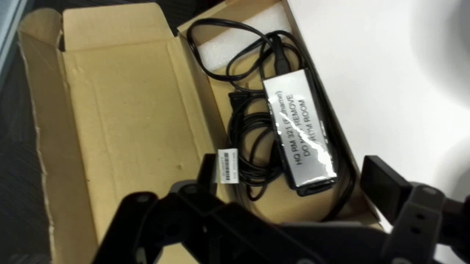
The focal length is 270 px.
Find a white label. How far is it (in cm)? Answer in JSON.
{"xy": [227, 154], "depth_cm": 25.3}
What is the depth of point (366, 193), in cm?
15.3
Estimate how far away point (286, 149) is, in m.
0.251
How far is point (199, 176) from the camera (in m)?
0.129
